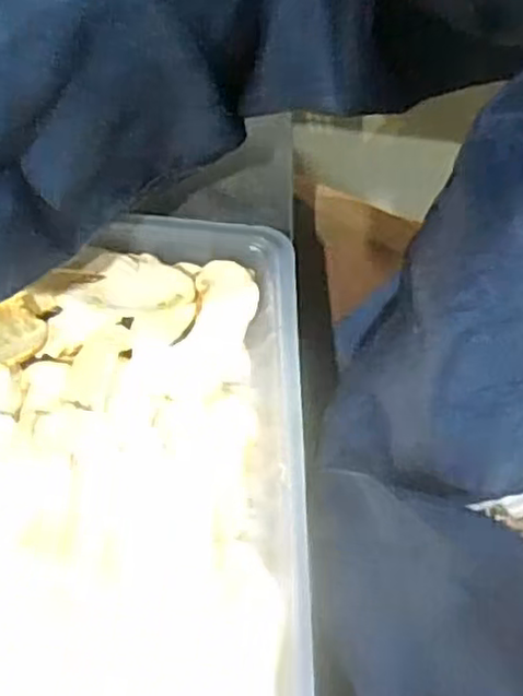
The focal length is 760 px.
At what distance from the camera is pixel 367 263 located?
1.513 ft

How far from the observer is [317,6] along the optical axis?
9.11 inches

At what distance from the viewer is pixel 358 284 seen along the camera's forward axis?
1.503ft

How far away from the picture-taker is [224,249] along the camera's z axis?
1.070 feet

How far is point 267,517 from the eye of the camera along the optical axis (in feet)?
0.953

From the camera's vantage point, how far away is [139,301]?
12.25 inches

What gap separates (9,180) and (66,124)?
1.01 inches

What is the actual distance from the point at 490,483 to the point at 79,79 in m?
0.164

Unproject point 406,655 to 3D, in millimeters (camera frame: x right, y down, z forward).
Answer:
(43, 91, 242)

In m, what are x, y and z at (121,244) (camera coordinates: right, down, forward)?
(-0.060, -0.045, 0.317)

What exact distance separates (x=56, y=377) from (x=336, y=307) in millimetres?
213

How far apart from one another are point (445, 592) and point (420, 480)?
1.33 inches

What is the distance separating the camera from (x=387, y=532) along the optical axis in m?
0.254

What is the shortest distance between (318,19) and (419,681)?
0.204 meters

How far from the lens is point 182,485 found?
27.9 cm

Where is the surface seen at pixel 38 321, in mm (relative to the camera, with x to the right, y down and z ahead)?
(-89, -11, 296)

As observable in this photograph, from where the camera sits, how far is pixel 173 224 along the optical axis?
12.60 inches
